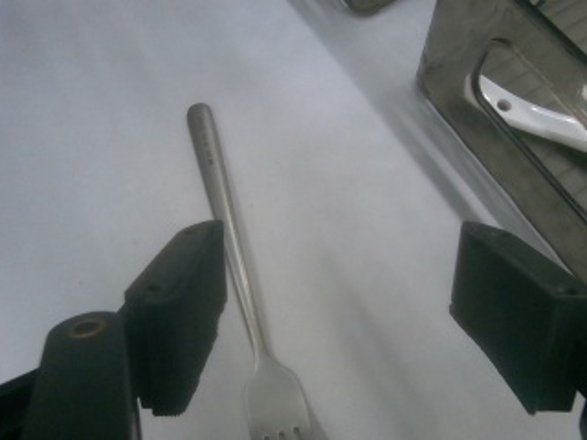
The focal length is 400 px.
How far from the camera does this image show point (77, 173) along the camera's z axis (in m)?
0.201

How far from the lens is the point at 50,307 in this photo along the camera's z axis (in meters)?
0.181

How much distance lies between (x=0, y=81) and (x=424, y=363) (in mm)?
262

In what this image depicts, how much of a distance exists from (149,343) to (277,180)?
131 mm

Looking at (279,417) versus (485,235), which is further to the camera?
(279,417)

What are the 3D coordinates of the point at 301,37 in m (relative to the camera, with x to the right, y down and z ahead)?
(0.005, -0.099, 0.216)

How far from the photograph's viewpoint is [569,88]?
0.118m

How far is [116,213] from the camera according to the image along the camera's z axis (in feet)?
0.631

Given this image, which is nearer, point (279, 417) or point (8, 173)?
point (279, 417)

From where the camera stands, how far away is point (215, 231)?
0.092 meters

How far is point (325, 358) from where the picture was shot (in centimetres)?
16.3

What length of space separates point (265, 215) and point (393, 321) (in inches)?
2.90

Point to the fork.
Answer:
(232, 228)

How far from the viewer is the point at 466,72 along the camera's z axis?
158 mm

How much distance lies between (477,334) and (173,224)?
0.142m

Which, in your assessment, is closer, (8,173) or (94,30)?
(8,173)

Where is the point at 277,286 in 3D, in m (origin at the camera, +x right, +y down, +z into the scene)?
(-0.007, 0.029, 0.175)

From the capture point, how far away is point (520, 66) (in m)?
0.197
